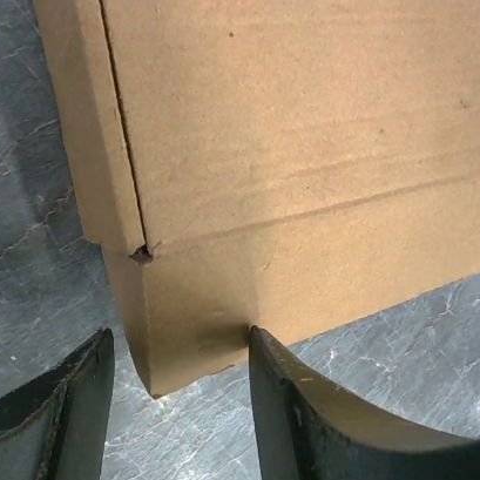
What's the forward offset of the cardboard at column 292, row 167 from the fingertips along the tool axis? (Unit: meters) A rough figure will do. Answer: Approx. 0.03 m.
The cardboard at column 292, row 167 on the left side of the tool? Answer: no
